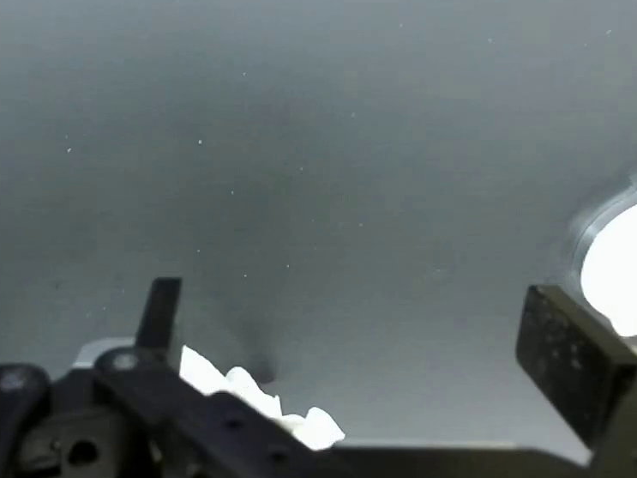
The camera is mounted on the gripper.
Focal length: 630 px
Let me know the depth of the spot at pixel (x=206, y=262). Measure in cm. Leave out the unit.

63.9

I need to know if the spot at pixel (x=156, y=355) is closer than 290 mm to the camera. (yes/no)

Yes

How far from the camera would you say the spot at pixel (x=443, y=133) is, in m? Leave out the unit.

0.626

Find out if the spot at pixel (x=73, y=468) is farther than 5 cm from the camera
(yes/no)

Yes

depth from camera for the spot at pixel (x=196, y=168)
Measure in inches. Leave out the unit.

23.3

